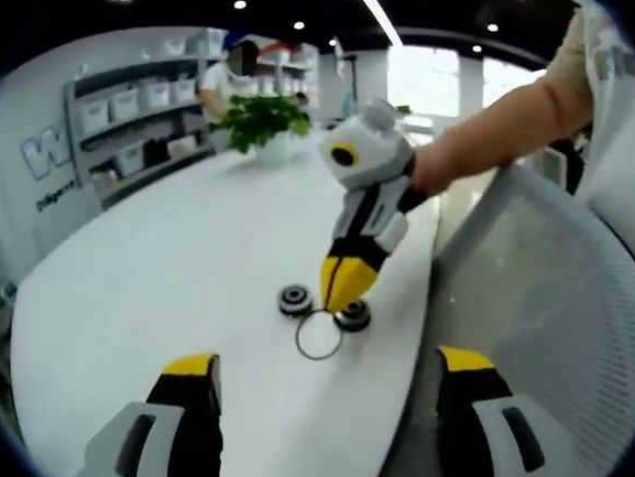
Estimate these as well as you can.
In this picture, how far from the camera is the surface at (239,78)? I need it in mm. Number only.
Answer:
1294
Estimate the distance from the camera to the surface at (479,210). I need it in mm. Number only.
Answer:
264
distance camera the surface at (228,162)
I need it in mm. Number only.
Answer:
1034
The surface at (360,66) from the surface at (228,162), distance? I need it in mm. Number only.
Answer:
4742
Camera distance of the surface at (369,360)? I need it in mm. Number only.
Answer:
205
